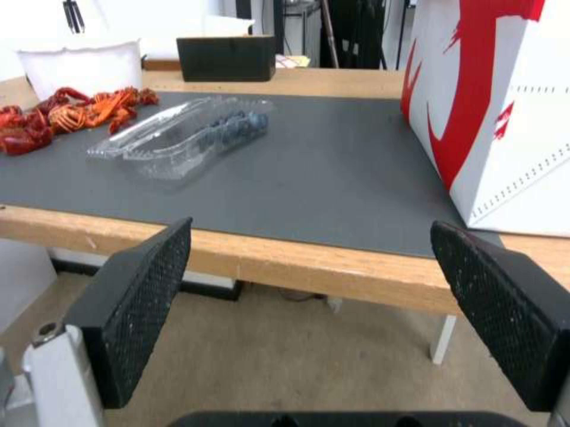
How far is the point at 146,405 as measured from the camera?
0.953 metres

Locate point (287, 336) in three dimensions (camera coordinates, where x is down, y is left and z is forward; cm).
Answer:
(35.1, -0.3, 111.6)

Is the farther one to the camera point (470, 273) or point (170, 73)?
point (170, 73)

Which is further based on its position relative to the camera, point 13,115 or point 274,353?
point 274,353

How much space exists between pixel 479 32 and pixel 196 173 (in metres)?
0.307

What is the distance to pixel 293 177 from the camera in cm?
34.2

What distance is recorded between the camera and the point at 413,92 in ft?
1.303

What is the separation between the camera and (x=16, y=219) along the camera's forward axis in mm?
298

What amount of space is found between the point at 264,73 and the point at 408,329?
912 mm

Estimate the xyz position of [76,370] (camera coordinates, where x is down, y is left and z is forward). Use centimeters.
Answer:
(2.4, 4.4, 5.9)

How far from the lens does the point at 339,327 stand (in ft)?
3.748

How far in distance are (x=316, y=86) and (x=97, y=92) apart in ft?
1.463

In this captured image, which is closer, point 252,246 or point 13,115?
point 252,246

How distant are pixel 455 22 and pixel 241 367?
3.245ft

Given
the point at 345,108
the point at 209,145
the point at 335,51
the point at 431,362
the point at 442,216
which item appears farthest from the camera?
the point at 335,51

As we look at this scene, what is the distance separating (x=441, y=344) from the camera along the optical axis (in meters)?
1.001

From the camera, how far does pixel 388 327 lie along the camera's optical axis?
44.89 inches

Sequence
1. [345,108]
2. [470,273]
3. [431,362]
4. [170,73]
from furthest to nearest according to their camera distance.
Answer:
[431,362]
[170,73]
[345,108]
[470,273]

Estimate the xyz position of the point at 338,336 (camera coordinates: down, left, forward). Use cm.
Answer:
(35.0, -19.9, 111.2)

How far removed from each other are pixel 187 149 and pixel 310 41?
191.2 centimetres

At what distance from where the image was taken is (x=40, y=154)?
1.356 feet

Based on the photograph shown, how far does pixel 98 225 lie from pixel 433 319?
1216 millimetres

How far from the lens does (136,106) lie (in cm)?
57.2
